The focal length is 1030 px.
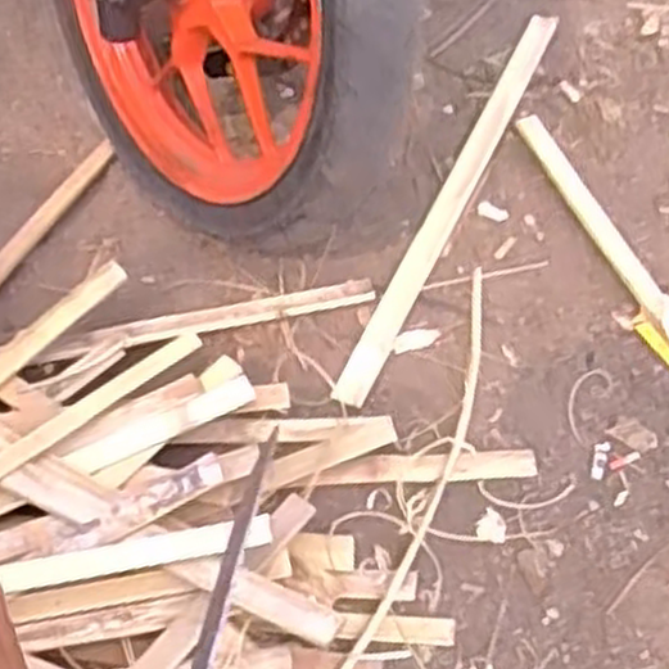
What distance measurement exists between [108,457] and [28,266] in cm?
27.7

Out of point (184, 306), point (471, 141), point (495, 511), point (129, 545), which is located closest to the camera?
point (129, 545)

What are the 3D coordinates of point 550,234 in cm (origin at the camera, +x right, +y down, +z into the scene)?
(21.4, -9.9, 102.9)

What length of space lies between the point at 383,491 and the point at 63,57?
2.144 feet

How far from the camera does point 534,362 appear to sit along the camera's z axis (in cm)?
94.1

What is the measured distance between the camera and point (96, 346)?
0.934 meters

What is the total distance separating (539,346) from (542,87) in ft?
1.134

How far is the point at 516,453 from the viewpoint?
2.921ft

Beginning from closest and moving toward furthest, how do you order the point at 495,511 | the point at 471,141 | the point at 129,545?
the point at 129,545 → the point at 495,511 → the point at 471,141

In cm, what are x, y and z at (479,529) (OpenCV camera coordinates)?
(12.1, 16.2, 85.0)

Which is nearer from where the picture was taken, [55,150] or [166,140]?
[166,140]

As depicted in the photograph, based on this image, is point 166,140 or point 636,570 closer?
point 636,570

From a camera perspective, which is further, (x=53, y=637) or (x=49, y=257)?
(x=49, y=257)

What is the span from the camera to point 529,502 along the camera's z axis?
34.07 inches

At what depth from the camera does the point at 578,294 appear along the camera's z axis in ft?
3.233

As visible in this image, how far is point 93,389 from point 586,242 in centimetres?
49.5

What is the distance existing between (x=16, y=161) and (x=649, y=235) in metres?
0.660

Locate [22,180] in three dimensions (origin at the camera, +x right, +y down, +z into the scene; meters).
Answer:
(-0.326, -0.160, 1.088)

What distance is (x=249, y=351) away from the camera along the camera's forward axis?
3.162 feet

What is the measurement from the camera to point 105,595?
0.783m

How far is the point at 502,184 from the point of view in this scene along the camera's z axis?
1.068m

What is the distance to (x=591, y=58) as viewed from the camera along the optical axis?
1.175 meters

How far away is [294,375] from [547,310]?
24.8 centimetres
